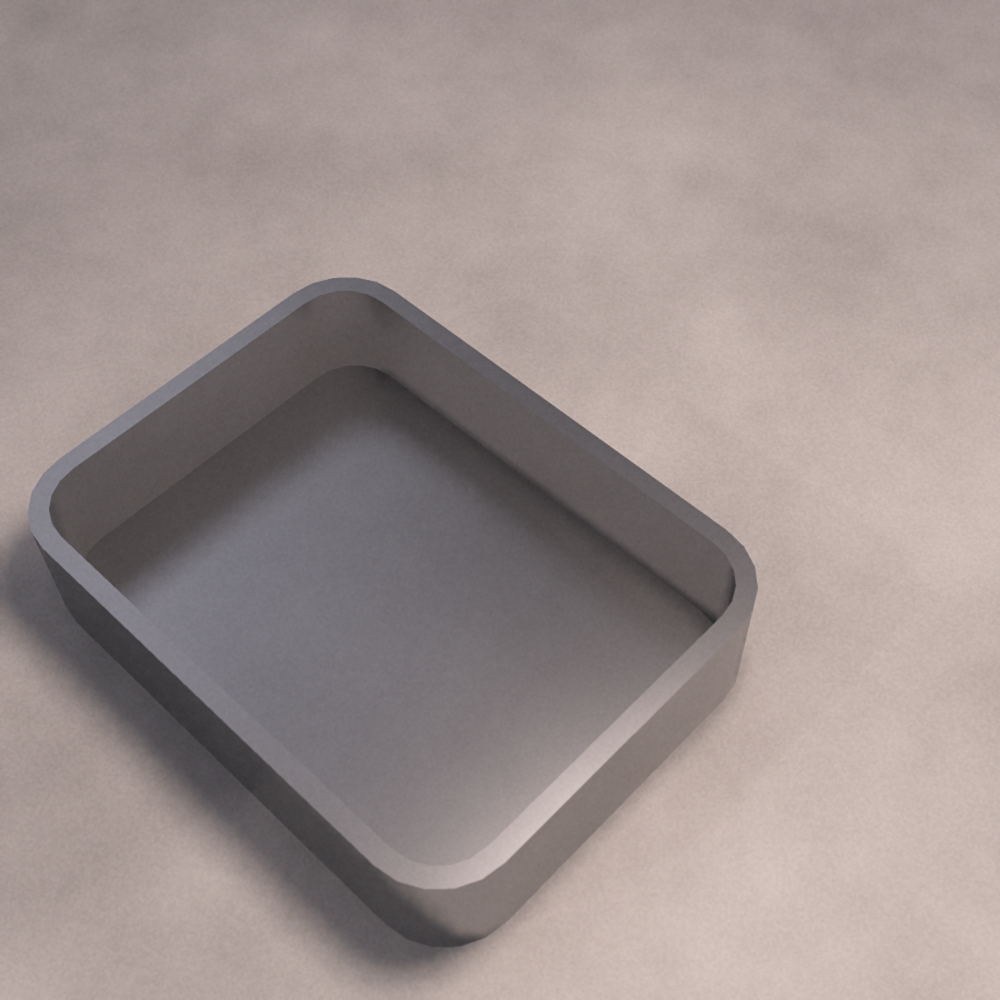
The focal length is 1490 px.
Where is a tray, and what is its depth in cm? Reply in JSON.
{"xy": [398, 599], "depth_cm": 30.3}
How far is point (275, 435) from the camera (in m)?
0.329
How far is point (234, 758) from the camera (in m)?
0.273
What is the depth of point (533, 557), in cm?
30.9
